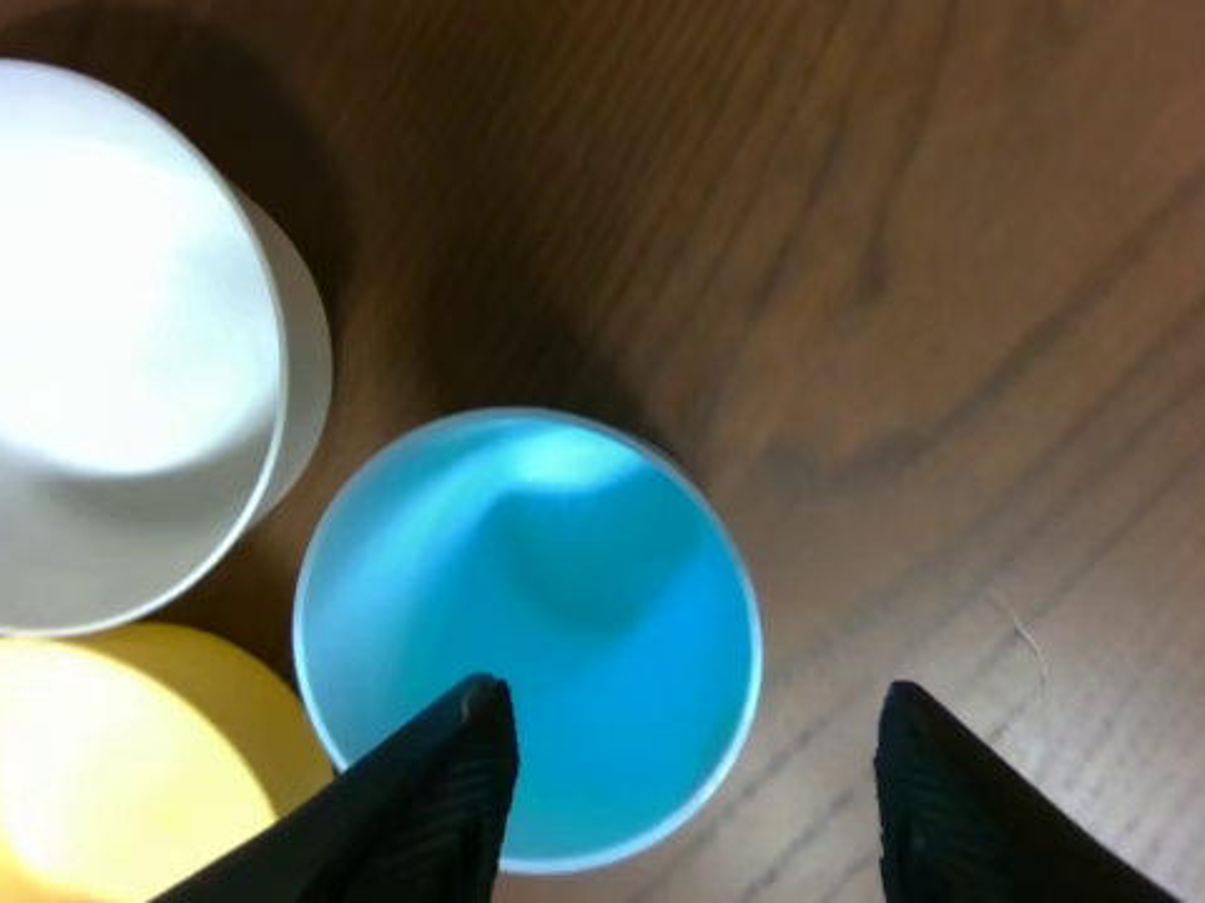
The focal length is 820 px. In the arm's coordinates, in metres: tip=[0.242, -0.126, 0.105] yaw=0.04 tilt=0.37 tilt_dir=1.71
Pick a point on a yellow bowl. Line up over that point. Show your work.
Yellow bowl: pixel (104, 753)
Spot straight below the gripper: (704, 560)
Error right in the image ≈ -0.166 m
Error up in the image ≈ -0.058 m
Image right, in the arm's axes = (cos(yaw), sin(yaw)) = (cos(0.04), sin(0.04)) = (0.999, 0.040)
Image up, in the arm's axes = (-sin(yaw), cos(yaw)) = (-0.040, 0.999)
Move = error right × image right + error up × image up = -0.166 × (0.999, 0.040) + (-0.058) × (-0.040, 0.999) = (-0.164, -0.065) m
Goal = tip + move = (0.242, -0.126) + (-0.164, -0.065) = (0.078, -0.191) m
Length of the move = √((-0.164)² + (-0.065)²) = 0.176 m
Lined up already (within 0.02 m)? 0.176 ≥ 0.02, so no
